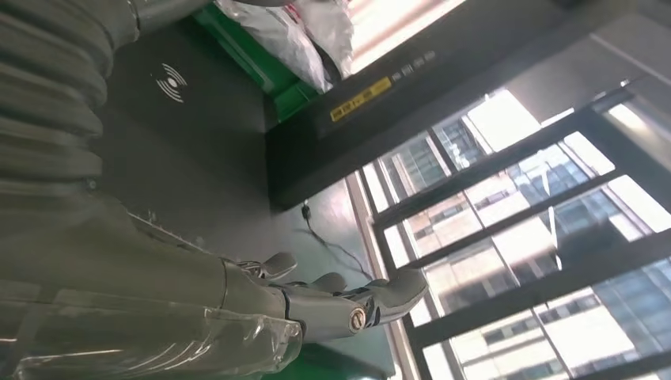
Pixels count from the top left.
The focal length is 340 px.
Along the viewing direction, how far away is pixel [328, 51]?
around 22.5 in

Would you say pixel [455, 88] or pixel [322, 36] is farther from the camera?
pixel [322, 36]

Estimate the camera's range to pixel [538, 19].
around 14.3 in

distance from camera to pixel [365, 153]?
around 16.6 in

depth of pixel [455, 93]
around 15.1 in

